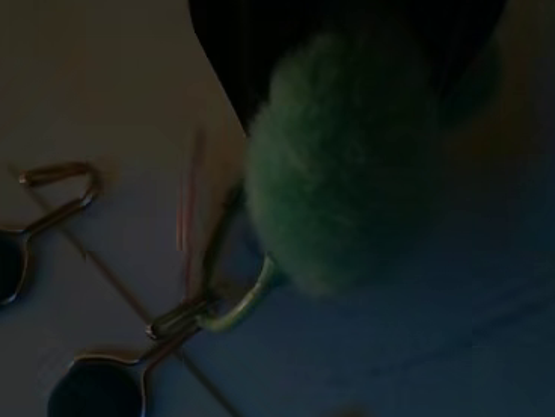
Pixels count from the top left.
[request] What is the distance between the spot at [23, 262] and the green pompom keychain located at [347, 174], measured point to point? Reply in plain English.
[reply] Roughly 14.0 cm in a straight line.
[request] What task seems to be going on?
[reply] Handling a fluffy keychain near metal hooks
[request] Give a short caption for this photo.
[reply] A fuzzy green pompom sits beside shiny metal hooks in a dimly lit scene.
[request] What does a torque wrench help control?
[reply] It helps control how tightly a bolt or nut is fastened.
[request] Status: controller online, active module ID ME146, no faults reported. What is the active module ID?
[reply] The active module ID is ME146.
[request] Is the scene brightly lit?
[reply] No, the scene is quite dark.
